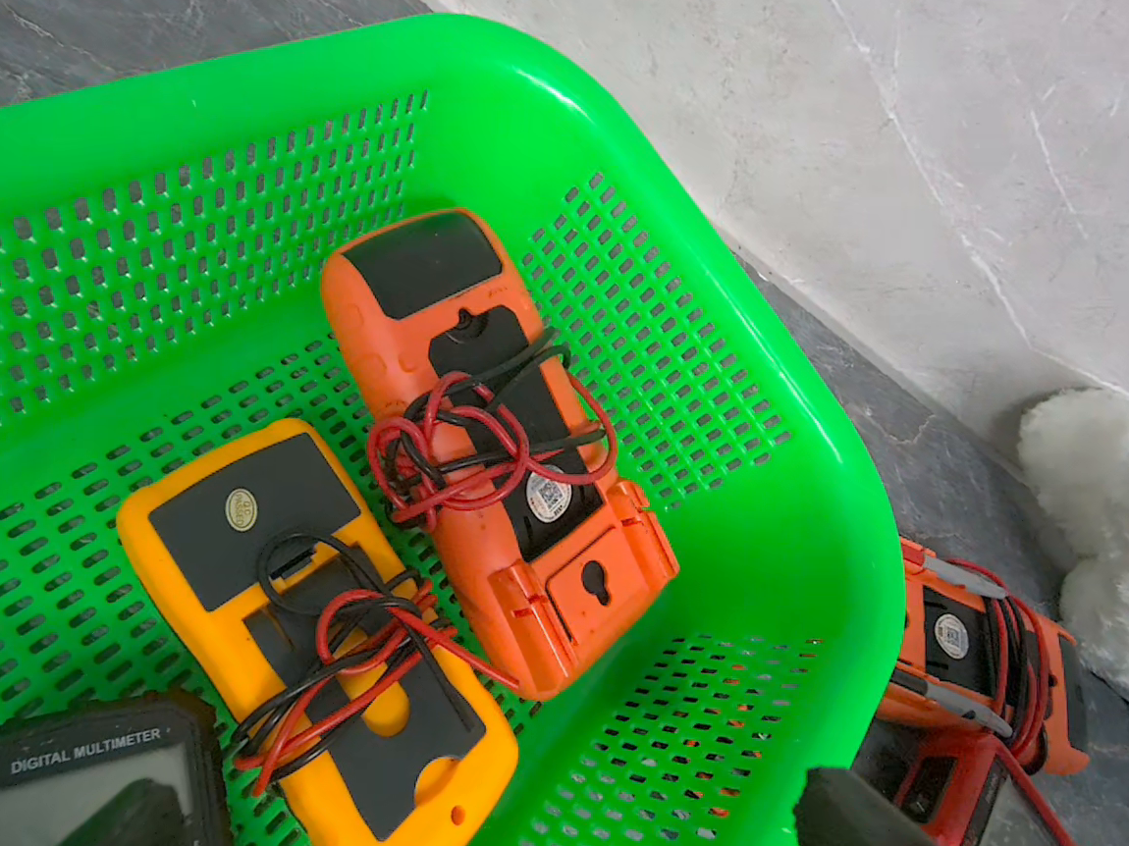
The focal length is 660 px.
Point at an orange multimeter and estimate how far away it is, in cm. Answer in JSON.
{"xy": [548, 535], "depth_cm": 24.6}
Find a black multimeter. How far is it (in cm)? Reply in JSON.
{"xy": [30, 776], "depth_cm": 15.9}
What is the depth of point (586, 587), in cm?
24.4
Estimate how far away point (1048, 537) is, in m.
0.473
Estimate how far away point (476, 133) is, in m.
0.262
